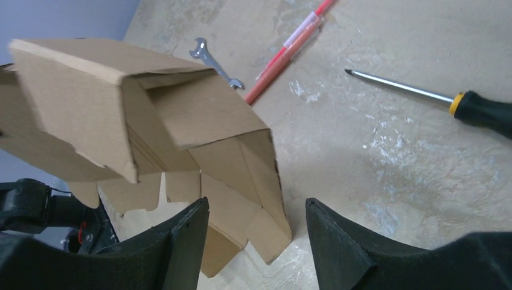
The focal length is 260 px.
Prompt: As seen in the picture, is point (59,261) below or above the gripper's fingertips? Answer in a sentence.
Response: In the picture, point (59,261) is below the gripper's fingertips.

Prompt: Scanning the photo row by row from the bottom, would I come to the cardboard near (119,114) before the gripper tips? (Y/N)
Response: N.

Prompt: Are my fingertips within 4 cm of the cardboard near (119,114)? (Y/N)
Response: N

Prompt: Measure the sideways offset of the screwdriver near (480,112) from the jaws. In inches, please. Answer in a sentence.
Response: For the fingers to line up with the screwdriver near (480,112), the hand should shift 5.8 in to the right.

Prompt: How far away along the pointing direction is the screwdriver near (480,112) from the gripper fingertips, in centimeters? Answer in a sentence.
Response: Projected onto the approach axis, the distance from the fingertips to the screwdriver near (480,112) comes to 5.1 cm.

